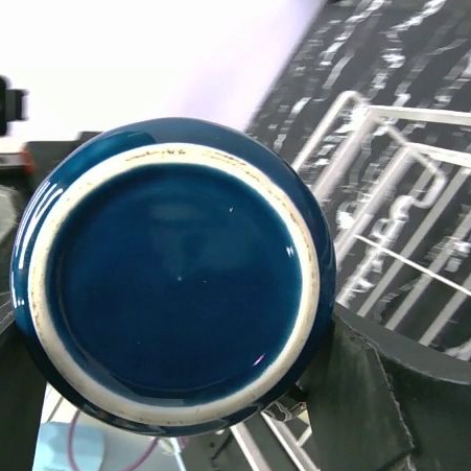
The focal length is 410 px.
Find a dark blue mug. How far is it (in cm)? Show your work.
Position in the image: (175, 272)
Edge pixels: (10, 277), (334, 277)
Span in the image = 334 - 10 = 324 px
Real span ~ 7.8 cm
Distance from the camera = focal length * real span / span in the image = 410 * 7.8 / 324 = 9.9 cm
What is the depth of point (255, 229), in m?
0.097
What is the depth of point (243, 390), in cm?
10.0
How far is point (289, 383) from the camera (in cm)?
10.2
